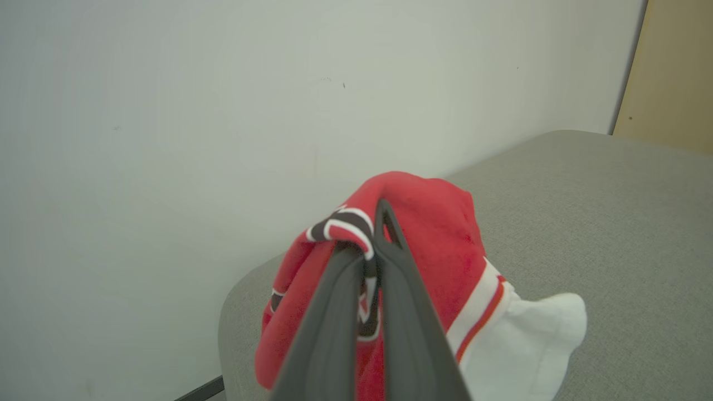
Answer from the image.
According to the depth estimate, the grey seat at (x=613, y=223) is 38.9 cm from the camera.
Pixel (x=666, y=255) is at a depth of 32.5 cm.
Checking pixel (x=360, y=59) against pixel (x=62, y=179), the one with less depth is pixel (x=62, y=179).
